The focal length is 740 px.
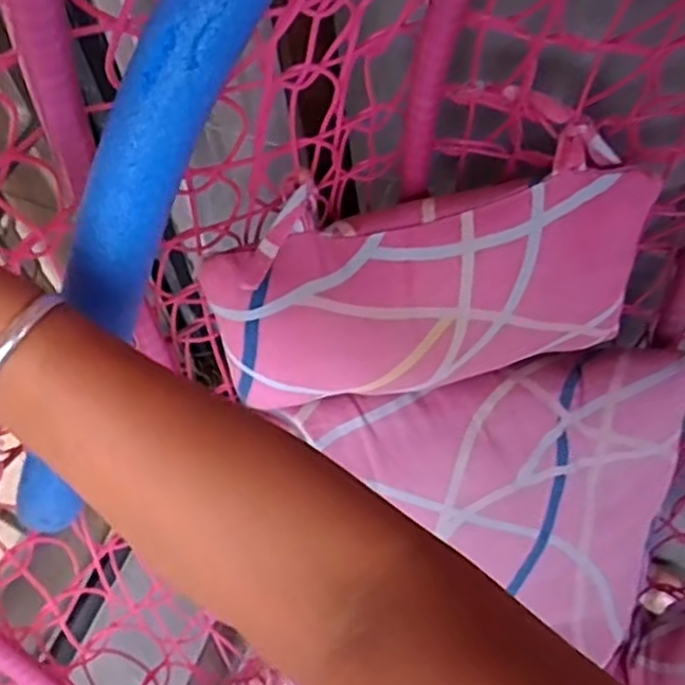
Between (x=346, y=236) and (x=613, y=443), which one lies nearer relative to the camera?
(x=346, y=236)

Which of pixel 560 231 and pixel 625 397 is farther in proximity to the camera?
pixel 625 397

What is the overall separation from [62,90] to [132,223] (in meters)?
0.060

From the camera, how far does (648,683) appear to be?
733 mm

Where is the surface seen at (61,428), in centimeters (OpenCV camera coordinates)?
(-10.7, 3.2, 28.5)

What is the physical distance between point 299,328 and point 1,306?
27.3 centimetres

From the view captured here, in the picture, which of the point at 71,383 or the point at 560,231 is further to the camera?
the point at 560,231

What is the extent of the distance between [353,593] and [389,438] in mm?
379

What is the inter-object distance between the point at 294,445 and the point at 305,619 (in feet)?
0.220

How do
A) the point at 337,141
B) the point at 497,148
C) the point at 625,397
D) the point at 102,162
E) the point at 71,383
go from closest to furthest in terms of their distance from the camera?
the point at 71,383
the point at 102,162
the point at 337,141
the point at 497,148
the point at 625,397

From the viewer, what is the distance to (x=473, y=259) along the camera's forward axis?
520 millimetres

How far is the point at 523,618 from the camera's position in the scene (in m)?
0.284

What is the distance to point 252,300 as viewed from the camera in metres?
0.515

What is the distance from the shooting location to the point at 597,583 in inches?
27.34

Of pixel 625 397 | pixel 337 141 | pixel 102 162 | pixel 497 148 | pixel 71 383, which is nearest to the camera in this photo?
pixel 71 383

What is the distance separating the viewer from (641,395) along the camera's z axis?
634mm

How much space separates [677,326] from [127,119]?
0.541m

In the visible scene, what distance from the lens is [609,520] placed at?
26.86 inches

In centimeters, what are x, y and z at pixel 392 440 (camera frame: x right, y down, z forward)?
(4.4, 8.6, 65.3)

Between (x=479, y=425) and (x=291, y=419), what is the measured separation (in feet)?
0.541

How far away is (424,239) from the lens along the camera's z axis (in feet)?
1.699

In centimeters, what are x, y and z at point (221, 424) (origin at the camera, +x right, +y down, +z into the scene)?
(-4.8, 3.2, 29.7)

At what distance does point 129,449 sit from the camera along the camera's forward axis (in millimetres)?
281
